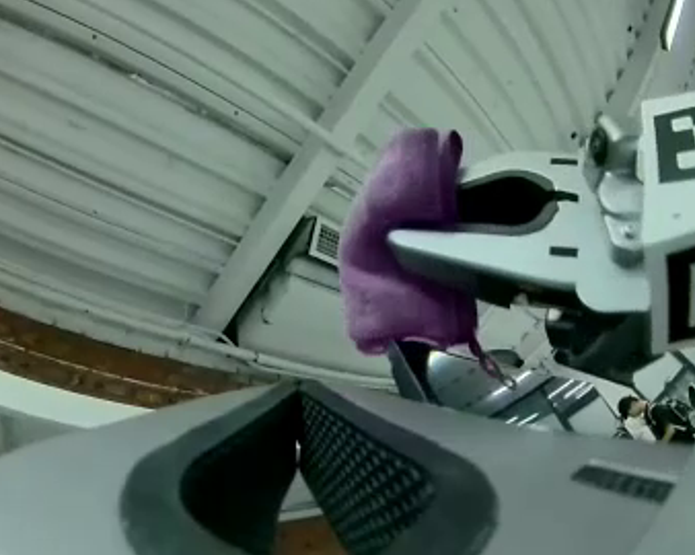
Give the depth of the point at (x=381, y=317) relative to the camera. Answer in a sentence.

The camera is 20 cm from the point at (x=381, y=317).

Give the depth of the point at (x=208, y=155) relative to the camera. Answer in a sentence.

The camera is 112 cm from the point at (x=208, y=155).

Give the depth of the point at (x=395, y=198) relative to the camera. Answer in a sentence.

The camera is 17 cm from the point at (x=395, y=198).

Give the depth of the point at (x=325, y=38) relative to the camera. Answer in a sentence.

The camera is 101 cm from the point at (x=325, y=38).

